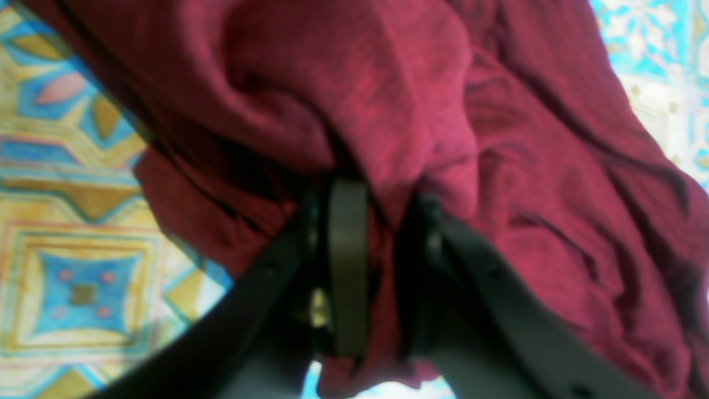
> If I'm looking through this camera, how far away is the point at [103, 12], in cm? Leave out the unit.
13.7
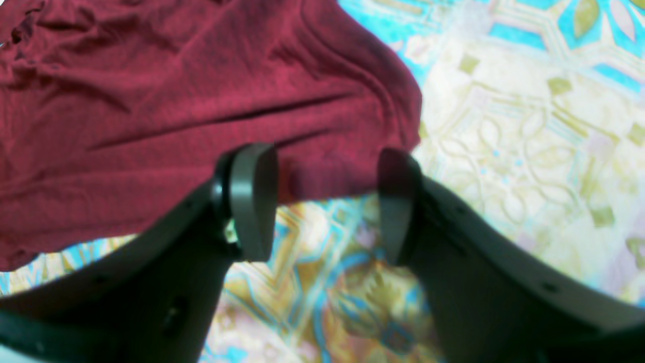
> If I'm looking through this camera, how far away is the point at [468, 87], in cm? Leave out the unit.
11.9
